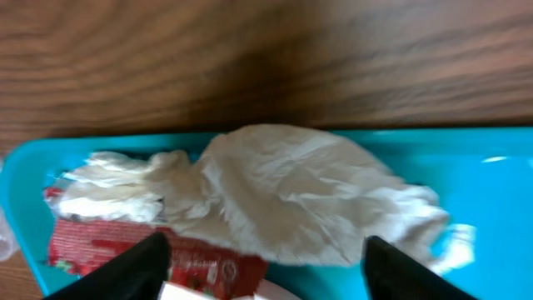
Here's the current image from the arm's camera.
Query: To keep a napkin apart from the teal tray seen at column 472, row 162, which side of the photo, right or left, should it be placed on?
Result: left
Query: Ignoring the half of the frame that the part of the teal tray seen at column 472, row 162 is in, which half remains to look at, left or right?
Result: left
